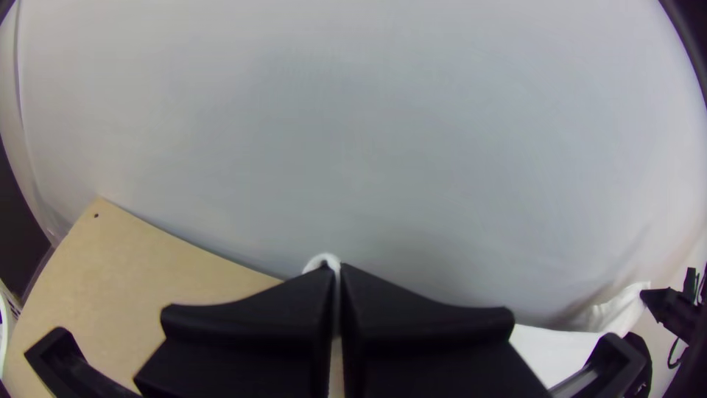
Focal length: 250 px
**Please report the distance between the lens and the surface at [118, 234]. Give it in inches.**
I'd say 8.1 inches.

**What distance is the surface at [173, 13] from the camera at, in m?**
That's 0.110 meters.

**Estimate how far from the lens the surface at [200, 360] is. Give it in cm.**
Estimated at 3.4 centimeters.

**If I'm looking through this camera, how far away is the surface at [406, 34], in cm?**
The depth is 11.9 centimeters.

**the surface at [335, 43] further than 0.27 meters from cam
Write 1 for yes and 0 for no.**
0

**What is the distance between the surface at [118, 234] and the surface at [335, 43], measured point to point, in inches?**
Straight line: 11.2 inches.

